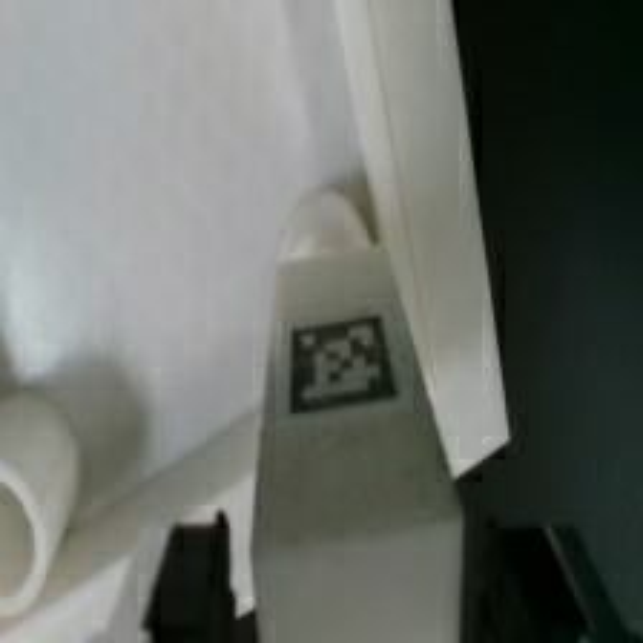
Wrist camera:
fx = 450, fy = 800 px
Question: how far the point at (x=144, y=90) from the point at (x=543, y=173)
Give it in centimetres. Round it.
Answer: 14 cm.

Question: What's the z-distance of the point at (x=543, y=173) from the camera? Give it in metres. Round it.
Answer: 0.16 m.

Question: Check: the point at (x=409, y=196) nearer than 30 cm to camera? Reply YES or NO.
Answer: YES.

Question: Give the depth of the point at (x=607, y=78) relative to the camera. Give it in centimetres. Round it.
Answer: 15 cm.

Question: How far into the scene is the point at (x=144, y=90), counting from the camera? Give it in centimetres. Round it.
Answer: 14 cm.

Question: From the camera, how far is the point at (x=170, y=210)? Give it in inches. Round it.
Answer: 6 in.

